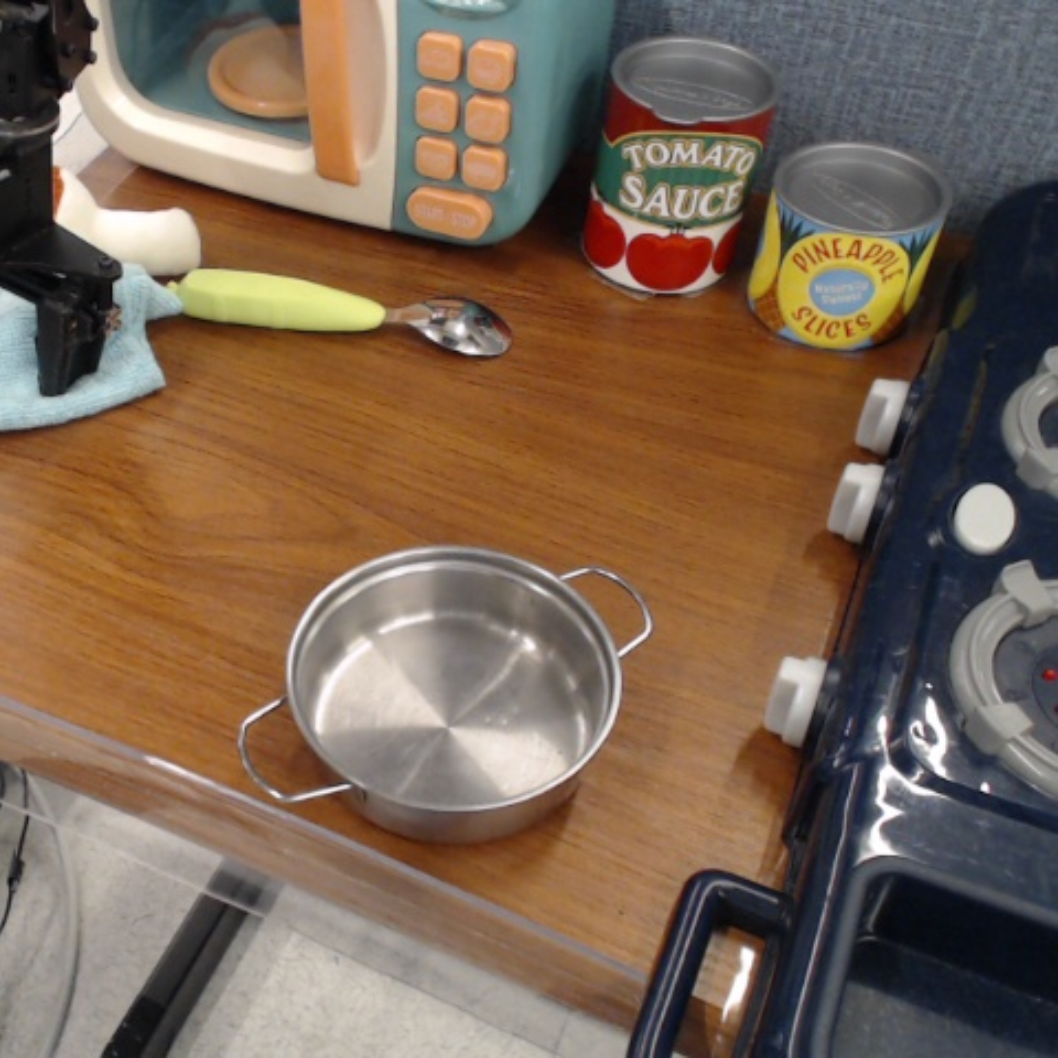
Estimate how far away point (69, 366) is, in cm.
53.1
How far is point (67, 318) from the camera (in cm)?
49.8
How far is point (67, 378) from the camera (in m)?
0.534
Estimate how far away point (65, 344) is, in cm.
50.6
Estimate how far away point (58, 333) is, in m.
0.503
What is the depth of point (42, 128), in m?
0.467
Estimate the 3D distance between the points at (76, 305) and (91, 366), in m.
0.045
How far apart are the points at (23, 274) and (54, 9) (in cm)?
10.6
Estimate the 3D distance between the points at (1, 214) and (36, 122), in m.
0.035
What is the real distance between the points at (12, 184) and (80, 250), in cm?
3.5
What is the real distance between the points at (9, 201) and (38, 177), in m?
0.016
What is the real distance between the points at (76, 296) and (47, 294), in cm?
1.3
